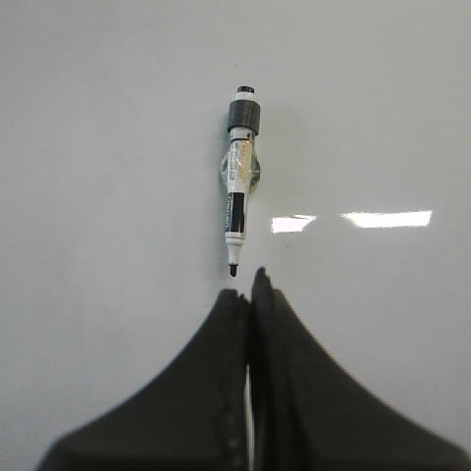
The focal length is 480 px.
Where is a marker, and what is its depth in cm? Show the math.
Position in the image: (239, 164)
Endpoints: (240, 86), (240, 249)
Span in the image = 249 − 86 = 163 px
Physical span ≈ 11.9 cm
Distance from the camera = focal length × physical span ÷ span in the image = 480 × 11.9 ÷ 163 = 35.0 cm
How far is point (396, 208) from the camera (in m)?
0.364
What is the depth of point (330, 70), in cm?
37.7
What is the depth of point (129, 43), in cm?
38.2
